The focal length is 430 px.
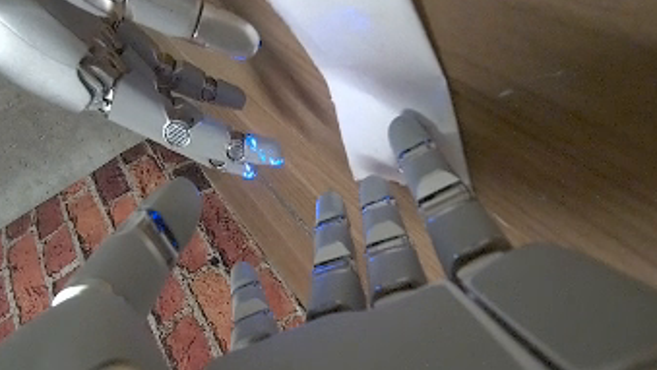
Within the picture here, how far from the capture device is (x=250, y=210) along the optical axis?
60.0 centimetres

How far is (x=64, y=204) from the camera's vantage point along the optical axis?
0.812 meters

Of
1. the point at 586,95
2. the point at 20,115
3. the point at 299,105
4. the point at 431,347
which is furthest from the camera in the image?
the point at 20,115

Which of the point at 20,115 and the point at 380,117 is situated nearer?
the point at 380,117

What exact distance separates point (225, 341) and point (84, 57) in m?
0.498

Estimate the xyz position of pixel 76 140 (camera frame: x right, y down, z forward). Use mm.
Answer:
(-523, -86, 825)

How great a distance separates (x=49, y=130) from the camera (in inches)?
30.70

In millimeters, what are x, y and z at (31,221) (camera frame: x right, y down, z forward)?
(-609, 69, 795)

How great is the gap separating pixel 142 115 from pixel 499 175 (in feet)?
0.565

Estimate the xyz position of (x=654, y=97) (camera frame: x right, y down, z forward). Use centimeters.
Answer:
(7.5, -1.8, 11.8)

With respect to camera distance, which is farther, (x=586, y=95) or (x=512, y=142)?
(x=512, y=142)

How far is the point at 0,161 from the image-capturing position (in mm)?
750

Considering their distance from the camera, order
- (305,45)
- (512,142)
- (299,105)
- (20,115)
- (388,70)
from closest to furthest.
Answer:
(512,142), (388,70), (305,45), (299,105), (20,115)

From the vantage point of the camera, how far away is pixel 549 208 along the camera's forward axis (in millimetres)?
160

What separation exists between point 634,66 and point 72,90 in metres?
0.214

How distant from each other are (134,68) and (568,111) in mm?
203

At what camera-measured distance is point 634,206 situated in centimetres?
13.5

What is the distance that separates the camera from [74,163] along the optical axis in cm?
84.6

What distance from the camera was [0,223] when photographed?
80.7cm

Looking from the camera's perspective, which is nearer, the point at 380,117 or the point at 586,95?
the point at 586,95

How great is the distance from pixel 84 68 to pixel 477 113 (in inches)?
6.93

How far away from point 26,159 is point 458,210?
0.926 metres

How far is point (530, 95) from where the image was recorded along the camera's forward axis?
0.472 feet
